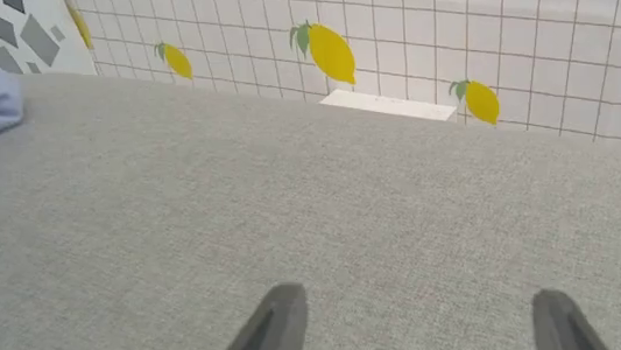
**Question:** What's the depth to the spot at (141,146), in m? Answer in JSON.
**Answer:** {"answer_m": 0.344}

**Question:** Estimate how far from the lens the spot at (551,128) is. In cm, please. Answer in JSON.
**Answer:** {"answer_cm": 74.8}

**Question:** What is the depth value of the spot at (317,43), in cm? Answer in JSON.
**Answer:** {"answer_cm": 89.7}

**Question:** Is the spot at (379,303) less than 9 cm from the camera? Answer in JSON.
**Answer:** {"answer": false}

